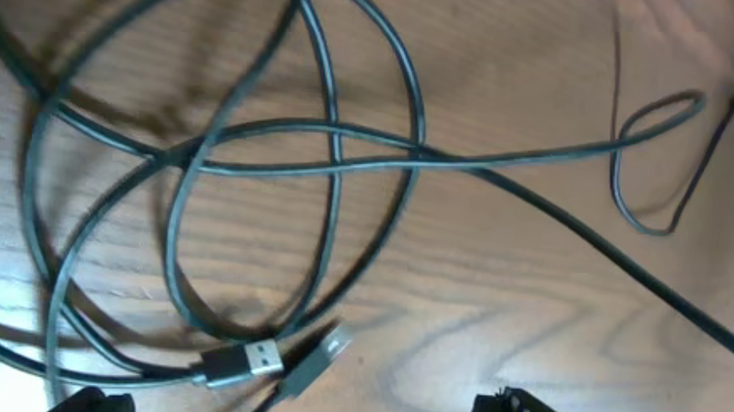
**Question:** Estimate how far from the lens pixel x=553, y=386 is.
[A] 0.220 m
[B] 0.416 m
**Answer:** [B]

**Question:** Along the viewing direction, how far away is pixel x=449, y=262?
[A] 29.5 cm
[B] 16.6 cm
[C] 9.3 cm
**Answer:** [A]

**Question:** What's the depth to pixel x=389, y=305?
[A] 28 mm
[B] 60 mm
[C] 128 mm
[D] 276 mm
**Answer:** [D]

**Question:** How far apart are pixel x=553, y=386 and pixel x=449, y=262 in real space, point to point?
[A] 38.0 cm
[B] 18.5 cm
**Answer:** [B]

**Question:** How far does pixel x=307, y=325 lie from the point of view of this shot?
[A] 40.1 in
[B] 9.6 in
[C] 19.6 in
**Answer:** [B]

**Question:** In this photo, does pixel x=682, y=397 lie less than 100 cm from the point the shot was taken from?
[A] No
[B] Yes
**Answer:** [B]

